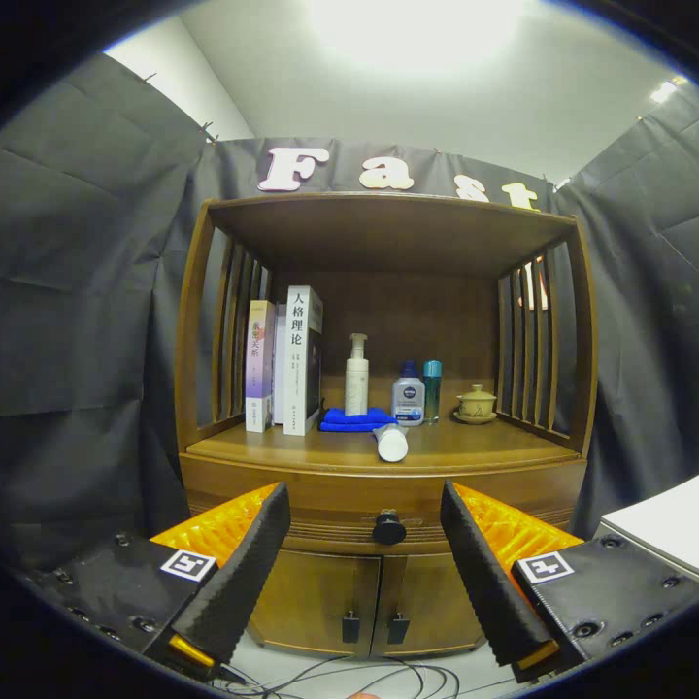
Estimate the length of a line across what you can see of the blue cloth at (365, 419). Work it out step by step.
Real size: about 12.7 cm
Edge pixels: (322, 419), (395, 419)
Size in pixels = 395 - 322 = 73 px
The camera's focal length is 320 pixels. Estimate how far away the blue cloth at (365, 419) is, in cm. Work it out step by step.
Depth = focal length * real size / size in pixels = 320 * 12.7 / 73 = 55.7 cm
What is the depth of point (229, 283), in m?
0.51
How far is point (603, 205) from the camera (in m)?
1.06
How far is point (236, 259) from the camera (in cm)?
50.9
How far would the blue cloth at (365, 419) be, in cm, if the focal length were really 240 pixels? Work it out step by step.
Depth = focal length * real size / size in pixels = 240 * 12.7 / 73 = 41.8 cm
